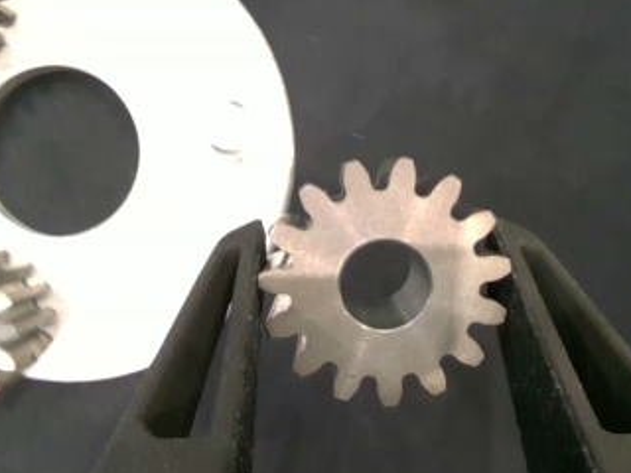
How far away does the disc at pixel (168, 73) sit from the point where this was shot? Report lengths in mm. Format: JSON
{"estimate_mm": 190}
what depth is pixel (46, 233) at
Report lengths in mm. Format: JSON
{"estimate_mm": 198}
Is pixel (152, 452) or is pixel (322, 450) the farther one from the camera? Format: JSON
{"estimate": "pixel (322, 450)"}
